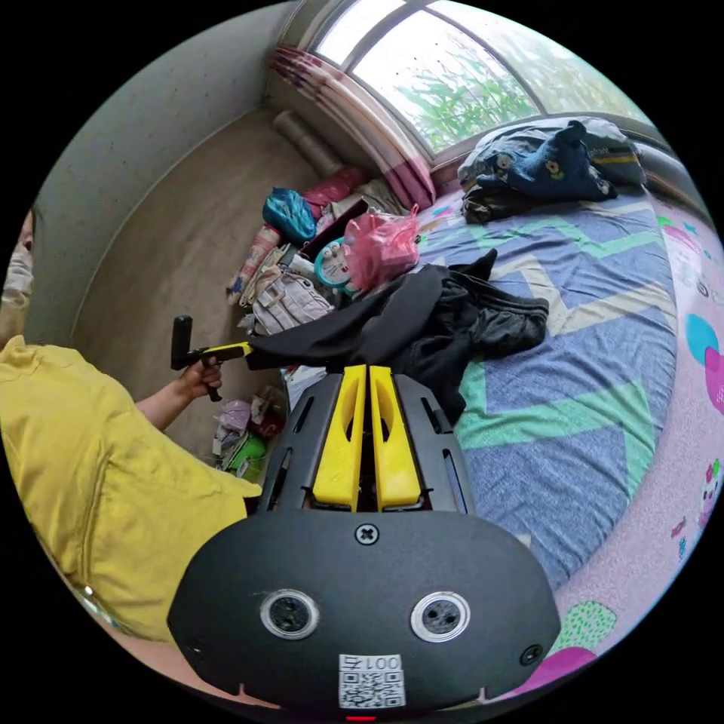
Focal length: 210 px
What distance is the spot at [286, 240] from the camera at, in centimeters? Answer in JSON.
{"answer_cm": 138.2}

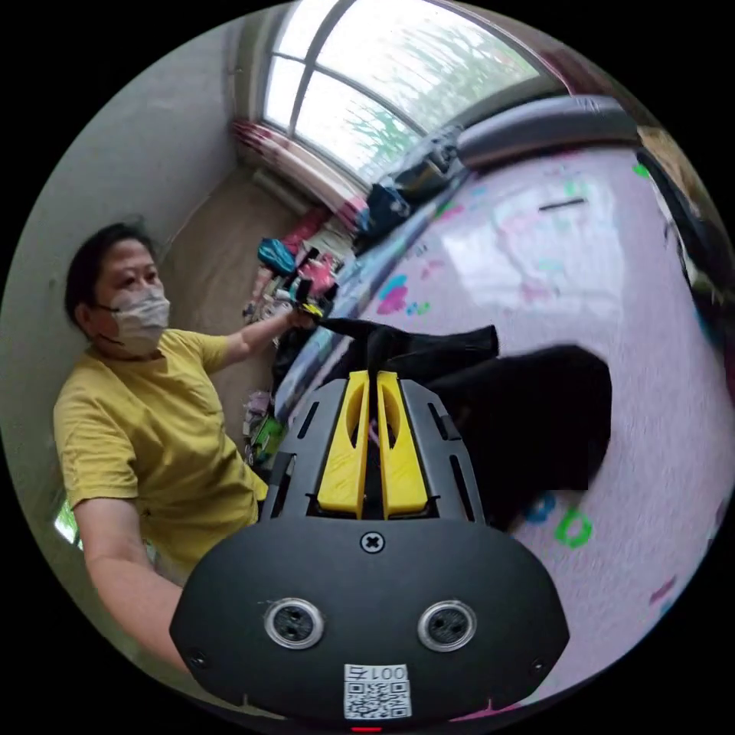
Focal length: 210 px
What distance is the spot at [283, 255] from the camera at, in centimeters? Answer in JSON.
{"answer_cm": 203.6}

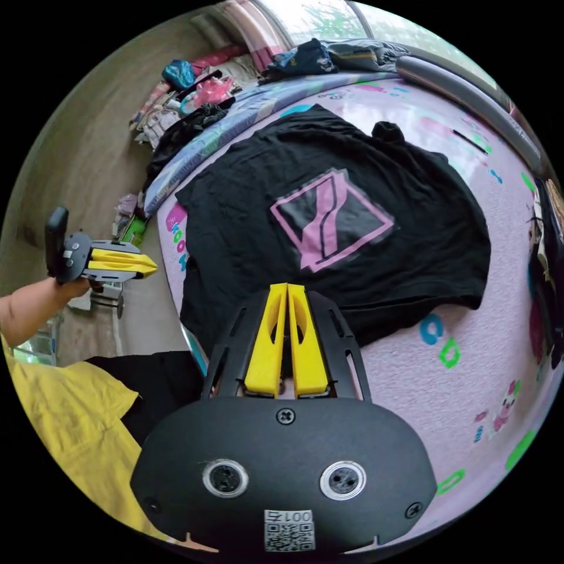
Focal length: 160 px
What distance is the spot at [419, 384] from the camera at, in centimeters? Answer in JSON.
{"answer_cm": 15.2}

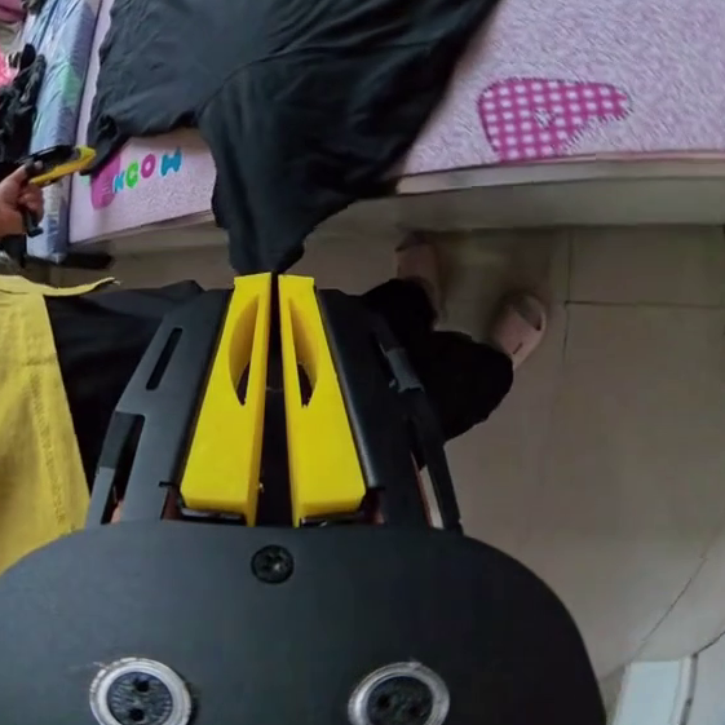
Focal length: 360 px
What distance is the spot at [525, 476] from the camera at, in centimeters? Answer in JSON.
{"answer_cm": 86.6}

